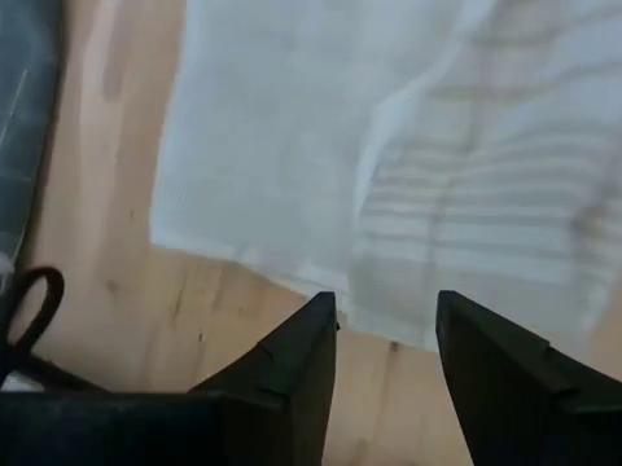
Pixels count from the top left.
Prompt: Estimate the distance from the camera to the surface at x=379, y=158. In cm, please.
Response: 18.6 centimetres.

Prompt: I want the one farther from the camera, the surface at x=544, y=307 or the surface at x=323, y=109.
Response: The surface at x=323, y=109.

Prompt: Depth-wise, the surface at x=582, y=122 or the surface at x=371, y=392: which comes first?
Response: The surface at x=582, y=122.

